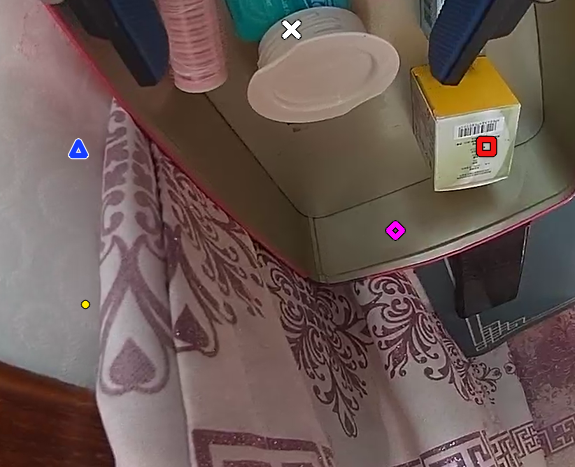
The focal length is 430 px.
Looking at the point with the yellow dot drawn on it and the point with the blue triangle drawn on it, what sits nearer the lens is the point with the yellow dot drawn on it.
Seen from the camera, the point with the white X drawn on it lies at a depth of 15.6cm.
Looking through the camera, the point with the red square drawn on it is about 19.3cm away.
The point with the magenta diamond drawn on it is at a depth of 27.3cm.
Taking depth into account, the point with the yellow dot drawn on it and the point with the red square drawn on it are 18.5cm apart.
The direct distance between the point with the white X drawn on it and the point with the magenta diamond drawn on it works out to 15.7cm.
